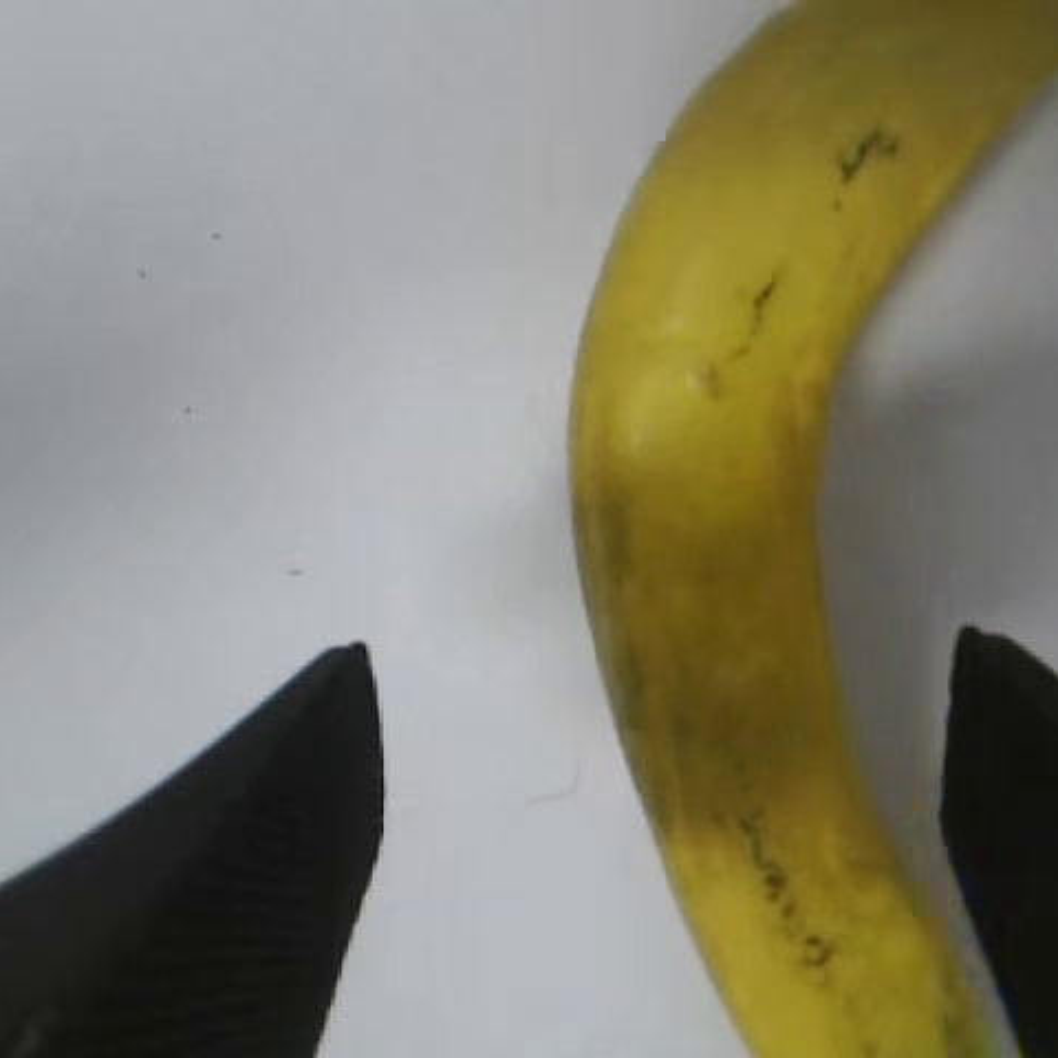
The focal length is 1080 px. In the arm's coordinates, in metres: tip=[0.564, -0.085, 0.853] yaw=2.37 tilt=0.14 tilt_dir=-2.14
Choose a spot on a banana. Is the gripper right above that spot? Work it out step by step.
Banana: at (708, 508)
Where the gripper would land: (661, 658)
Offset right in the picture: about 0.005 m
Offset up in the picture: about 0.019 m
Picture right, in the arm's axes = (cos(yaw), sin(yaw)) = (cos(2.37), sin(2.37)) = (-0.717, 0.697)
Picture up, in the arm's axes = (-sin(yaw), cos(yaw)) = (-0.697, -0.717)
Move = offset right * picture right + offset up * picture up = 0.005 * (-0.717, 0.697) + 0.019 * (-0.697, -0.717) = (-0.017, -0.010) m
Target = tip + move = (0.564, -0.085) + (-0.017, -0.010) = (0.547, -0.095) m
Length of the move = sqrt((-0.017)^2 + (-0.010)^2) = 0.01972 m
Lined up (within 0.02 m)? 0.01972 < 0.02, so yes
